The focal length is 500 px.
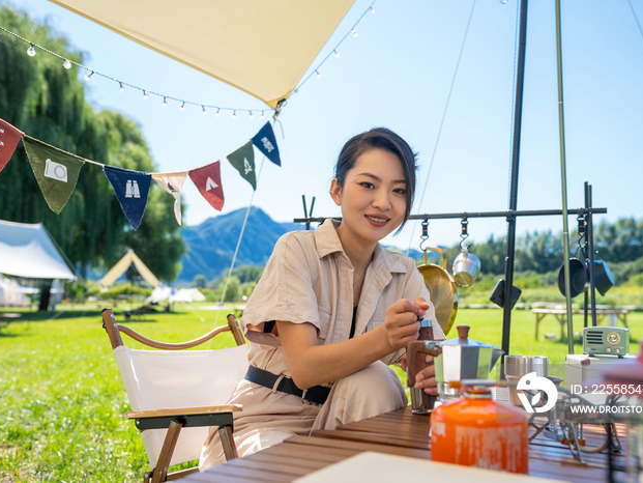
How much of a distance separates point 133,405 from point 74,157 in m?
1.44

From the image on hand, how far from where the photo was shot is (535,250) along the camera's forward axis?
1265cm

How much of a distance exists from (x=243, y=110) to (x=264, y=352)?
2266mm

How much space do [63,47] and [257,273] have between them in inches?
338

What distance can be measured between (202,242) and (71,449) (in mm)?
38347

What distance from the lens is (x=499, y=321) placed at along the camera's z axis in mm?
12458

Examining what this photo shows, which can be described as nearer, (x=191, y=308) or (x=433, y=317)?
(x=433, y=317)

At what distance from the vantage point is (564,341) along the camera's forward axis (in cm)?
845

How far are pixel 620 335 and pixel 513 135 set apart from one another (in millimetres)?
1481

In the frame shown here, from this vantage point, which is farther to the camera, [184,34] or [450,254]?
[450,254]

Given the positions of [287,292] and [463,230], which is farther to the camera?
[463,230]

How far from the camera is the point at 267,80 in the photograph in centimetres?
262

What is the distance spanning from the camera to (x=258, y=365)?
4.33 feet

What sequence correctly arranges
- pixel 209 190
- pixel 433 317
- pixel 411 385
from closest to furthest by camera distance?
pixel 411 385 → pixel 433 317 → pixel 209 190

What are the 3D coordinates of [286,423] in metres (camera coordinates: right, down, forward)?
(-0.08, 0.42, 1.16)

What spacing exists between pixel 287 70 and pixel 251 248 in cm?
3544

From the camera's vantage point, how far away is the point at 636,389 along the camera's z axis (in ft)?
1.08

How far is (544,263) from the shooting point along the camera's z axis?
1287cm

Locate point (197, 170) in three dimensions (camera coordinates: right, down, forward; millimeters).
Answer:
(-732, -418, 2945)

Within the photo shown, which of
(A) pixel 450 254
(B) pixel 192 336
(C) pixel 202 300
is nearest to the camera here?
(A) pixel 450 254

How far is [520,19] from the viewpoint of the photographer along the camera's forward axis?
7.93 feet

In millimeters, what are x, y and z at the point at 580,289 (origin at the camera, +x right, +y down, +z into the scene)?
(1139, 212, 2157)

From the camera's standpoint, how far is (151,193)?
18.3 m
